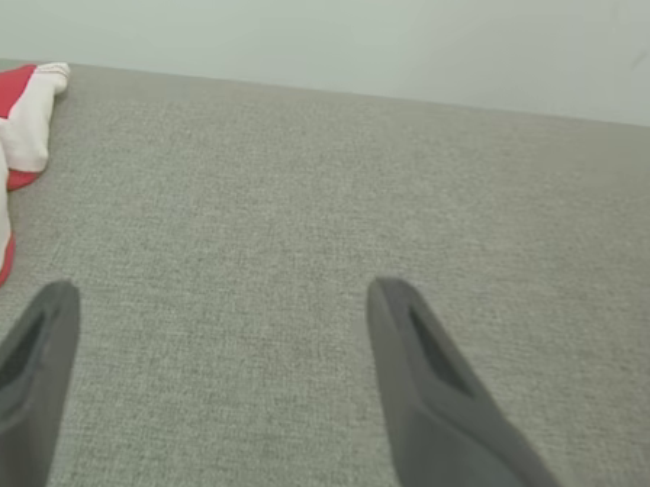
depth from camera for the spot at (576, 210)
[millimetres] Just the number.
330
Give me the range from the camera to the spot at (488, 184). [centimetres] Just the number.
34.2
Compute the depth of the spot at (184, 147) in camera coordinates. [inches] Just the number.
13.3
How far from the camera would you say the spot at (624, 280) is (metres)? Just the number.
0.289
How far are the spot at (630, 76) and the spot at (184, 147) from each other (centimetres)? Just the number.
42.9
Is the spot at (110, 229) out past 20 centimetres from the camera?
Yes
